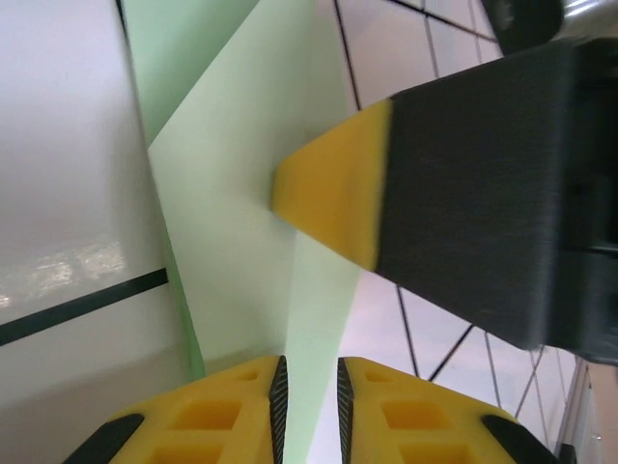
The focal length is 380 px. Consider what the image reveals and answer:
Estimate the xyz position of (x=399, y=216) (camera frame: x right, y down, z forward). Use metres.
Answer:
(0.018, -0.004, 0.077)

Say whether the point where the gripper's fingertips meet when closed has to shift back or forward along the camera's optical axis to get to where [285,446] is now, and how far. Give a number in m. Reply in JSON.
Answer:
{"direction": "forward", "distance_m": 0.029}

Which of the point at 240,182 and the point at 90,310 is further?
the point at 240,182

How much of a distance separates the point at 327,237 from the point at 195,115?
0.180ft

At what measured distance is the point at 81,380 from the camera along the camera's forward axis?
82 mm

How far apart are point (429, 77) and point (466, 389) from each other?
0.632 ft

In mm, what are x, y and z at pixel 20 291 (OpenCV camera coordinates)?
(-58, 11, 76)

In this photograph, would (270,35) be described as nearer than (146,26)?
No

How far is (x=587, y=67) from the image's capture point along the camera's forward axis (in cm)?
7.4

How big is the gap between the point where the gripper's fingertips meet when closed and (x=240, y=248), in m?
0.04

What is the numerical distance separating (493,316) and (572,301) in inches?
0.72

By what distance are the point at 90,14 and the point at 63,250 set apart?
5.7 centimetres

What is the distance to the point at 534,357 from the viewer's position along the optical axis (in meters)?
0.35

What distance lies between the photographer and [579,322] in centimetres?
7.5

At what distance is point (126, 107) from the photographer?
0.10m

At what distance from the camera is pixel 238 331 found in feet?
0.38

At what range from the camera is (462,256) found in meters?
0.07

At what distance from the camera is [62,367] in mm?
80

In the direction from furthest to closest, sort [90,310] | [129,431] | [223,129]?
[223,129] > [90,310] > [129,431]

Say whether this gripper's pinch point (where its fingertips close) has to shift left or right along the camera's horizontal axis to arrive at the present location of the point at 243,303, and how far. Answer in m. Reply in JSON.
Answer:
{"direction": "left", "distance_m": 0.021}

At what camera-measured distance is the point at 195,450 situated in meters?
0.06

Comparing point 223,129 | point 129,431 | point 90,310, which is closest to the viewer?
point 129,431

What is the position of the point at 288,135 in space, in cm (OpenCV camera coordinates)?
(-0.7, -3.5, 13.7)

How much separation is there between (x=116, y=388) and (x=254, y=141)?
0.263 feet

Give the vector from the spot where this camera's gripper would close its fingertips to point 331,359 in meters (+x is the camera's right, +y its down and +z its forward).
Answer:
(0.008, 0.013, 0.050)

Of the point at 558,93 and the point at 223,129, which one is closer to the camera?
the point at 558,93

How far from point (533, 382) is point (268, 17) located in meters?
0.37
